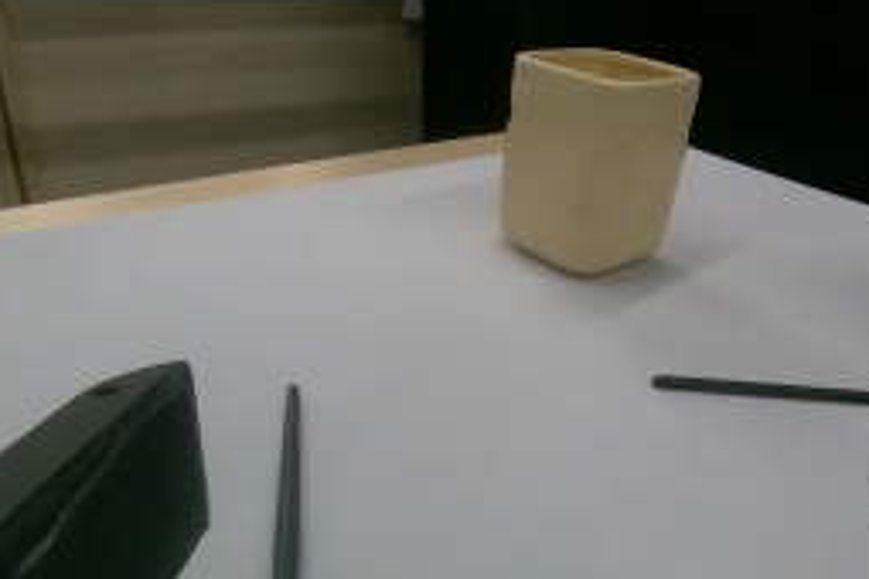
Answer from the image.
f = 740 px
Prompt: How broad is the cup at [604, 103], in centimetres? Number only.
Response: 10

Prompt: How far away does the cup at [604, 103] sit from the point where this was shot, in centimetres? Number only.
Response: 37

